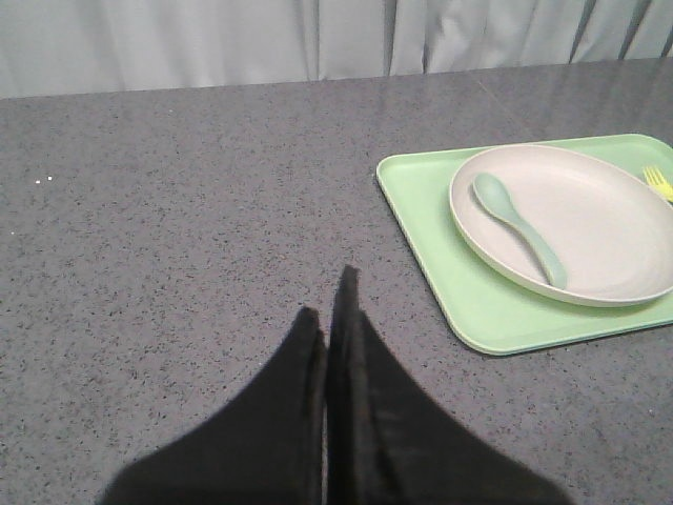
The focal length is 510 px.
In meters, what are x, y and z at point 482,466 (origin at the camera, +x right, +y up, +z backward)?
(0.017, -0.029, -0.063)

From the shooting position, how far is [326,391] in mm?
110

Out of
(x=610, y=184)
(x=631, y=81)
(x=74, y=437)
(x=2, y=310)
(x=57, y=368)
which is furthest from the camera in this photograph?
(x=631, y=81)

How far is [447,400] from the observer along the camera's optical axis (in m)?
0.38

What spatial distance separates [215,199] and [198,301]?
131 mm

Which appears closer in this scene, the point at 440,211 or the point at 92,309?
the point at 92,309

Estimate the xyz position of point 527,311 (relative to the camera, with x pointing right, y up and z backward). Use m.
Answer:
(0.160, -0.070, -0.437)

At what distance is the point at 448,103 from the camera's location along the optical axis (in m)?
0.70

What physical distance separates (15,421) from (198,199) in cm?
24.7

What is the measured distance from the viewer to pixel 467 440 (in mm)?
69

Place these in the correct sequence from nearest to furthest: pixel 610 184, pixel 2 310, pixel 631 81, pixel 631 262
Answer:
pixel 2 310, pixel 631 262, pixel 610 184, pixel 631 81

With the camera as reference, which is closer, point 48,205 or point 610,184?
point 48,205

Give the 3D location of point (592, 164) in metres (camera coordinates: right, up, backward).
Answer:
(0.279, 0.070, -0.568)

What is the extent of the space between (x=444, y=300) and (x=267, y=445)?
1.271 feet

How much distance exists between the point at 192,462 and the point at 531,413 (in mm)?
365

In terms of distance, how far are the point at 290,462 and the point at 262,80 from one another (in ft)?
2.29

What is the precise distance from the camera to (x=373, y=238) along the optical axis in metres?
0.49

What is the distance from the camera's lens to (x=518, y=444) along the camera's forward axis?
355mm

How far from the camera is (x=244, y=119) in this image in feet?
2.10

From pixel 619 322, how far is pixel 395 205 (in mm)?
221

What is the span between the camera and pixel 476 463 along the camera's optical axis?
0.06 meters

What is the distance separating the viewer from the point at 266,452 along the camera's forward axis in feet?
0.21

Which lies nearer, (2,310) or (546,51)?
(2,310)
